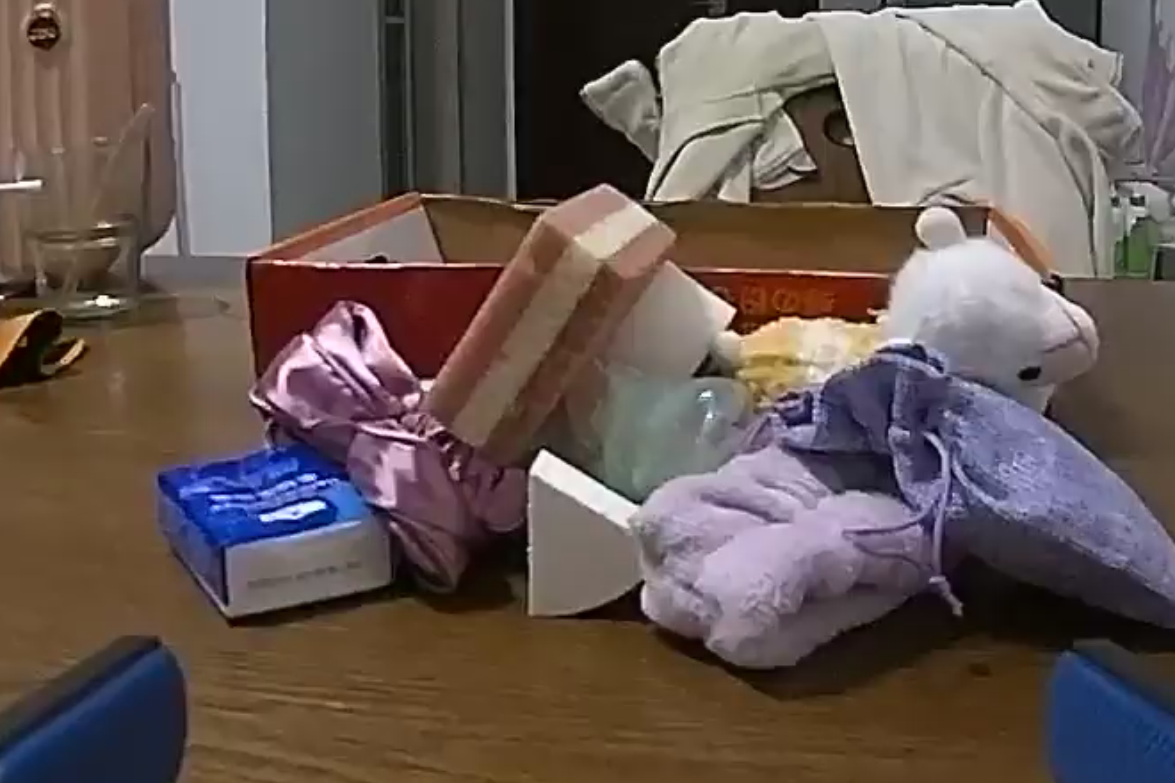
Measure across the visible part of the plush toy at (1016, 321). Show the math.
True size: about 6.4 cm
Edges: (902, 266), (1096, 360)
Apparent size = sqrt((1096 - 902)^2 + (360 - 266)^2) = 216 px
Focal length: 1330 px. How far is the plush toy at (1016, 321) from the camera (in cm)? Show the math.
Distance = focal length * true size / apparent size = 1330 * 6.4 / 216 = 39.4 cm
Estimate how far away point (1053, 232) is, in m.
1.309
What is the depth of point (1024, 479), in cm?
33.8
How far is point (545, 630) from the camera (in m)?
0.360
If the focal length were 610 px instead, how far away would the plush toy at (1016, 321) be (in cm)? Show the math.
Distance = focal length * true size / apparent size = 610 * 6.4 / 216 = 18.1 cm
